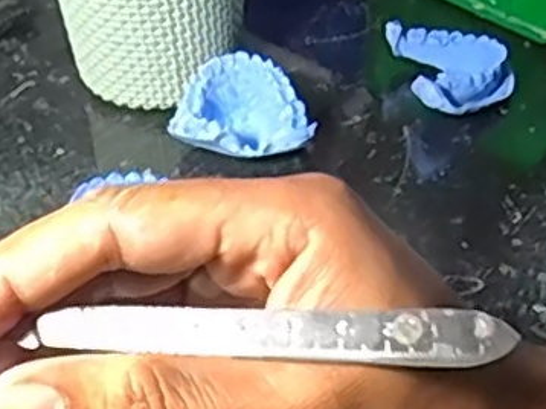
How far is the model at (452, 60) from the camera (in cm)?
46.3
